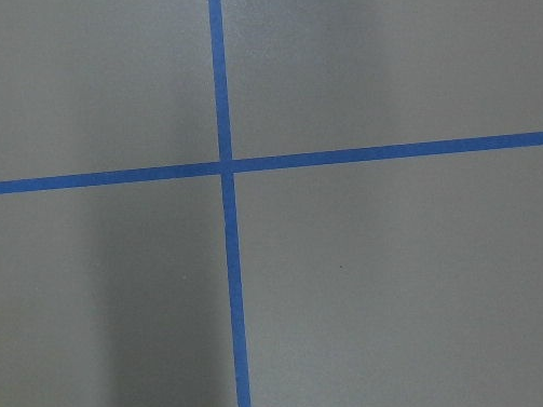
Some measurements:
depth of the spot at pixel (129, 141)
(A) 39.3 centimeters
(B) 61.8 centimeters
(A)
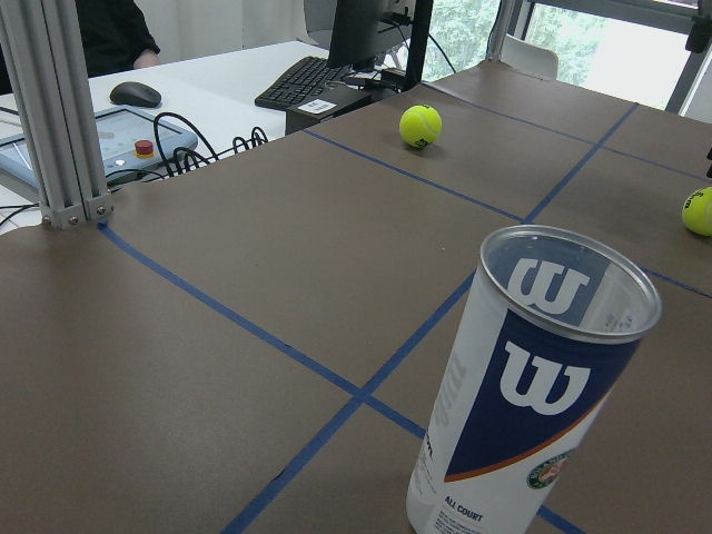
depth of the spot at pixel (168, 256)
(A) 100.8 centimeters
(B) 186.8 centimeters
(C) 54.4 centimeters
(C)
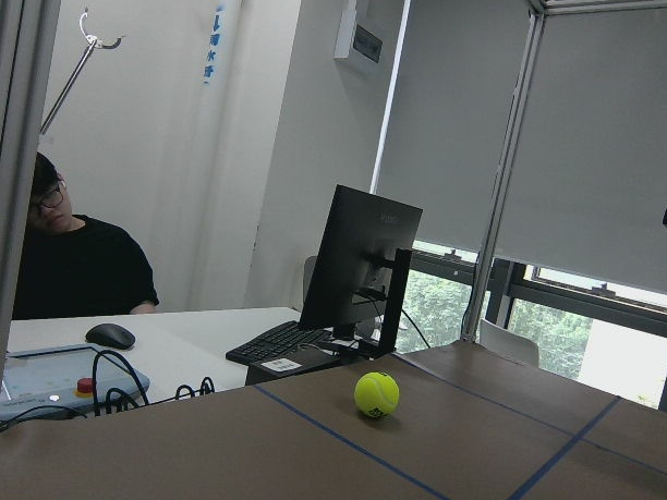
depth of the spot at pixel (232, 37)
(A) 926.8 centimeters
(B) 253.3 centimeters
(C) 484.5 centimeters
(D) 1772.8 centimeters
(B)
